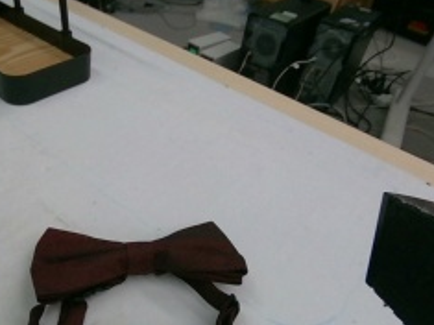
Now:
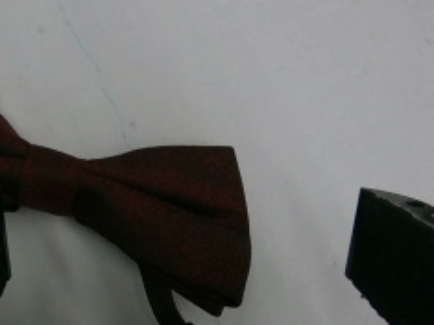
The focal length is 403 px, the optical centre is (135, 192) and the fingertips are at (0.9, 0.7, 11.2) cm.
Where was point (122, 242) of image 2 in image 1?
[182, 270]
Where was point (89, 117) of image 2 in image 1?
[137, 232]
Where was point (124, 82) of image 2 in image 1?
[146, 212]
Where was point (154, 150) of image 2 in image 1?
[178, 232]
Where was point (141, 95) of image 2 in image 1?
[156, 215]
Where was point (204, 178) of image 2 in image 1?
[205, 236]
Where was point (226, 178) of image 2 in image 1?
[215, 233]
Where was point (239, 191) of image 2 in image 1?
[225, 237]
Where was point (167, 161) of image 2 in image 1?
[185, 234]
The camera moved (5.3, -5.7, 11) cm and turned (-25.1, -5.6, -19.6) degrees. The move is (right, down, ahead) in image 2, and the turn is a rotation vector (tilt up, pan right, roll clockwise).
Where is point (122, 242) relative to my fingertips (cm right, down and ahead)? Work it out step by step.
In image 1: (182, 270)
Lens distortion: small
With the camera's turn undone = (182, 270) rotated by (25.1, 5.6, 19.6) degrees = (224, 112)
Shift in y = 112 - 242 = -130 px
Pixels from centre = 112 - 192 = -80 px
Depth = (focal length * move down - pixels from centre * move ahead) / shift = (403 * (-5.7) - (-80) * 11) / (-130) = (-2297.1 - (-880)) / (-130) = -1417.1 / (-130) = 10.9 cm
Right of the camera = (x - centre x) * depth / focal length = (122 - 135) * 10.9 / 403 = -0.4 cm
Down from the camera = (y - centre y) * depth / focal length = (242 - 192) * 10.9 / 403 = 1.4 cm
Offset = (right, down, depth) - fingertips = (-0.4, 1.4, 10.9) - (0.9, 0.7, 11.2) = (-1.3, 0.7, -0.3) cm
Between the fingers? yes
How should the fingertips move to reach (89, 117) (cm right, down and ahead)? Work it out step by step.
In image 1: (137, 232)
Lens distortion: small
With the camera's turn undone = (137, 232) rotated by (25.1, 5.6, 19.6) degrees = (195, 59)
Shift in x = 195 - 89 = 106 px
Pixels from centre = 195 - 135 = 60 px
Depth = (focal length * move right - pixels from centre * move ahead) / shift = (403 * 5.3 - 60 * 11) / 106 = (2135.9 - 660) / 106 = 1475.9 / 106 = 13.9 cm
Right of the camera = (x - centre x) * depth / focal length = (89 - 135) * 13.9 / 403 = -1.6 cm
Down from the camera = (y - centre y) * depth / focal length = (117 - 192) * 13.9 / 403 = -2.6 cm
Offset = (right, down, depth) - fingertips = (-1.6, -2.6, 13.9) - (0.9, 0.7, 11.2) = (-2.5, -3.3, 2.7) cm
Between the fingers? no
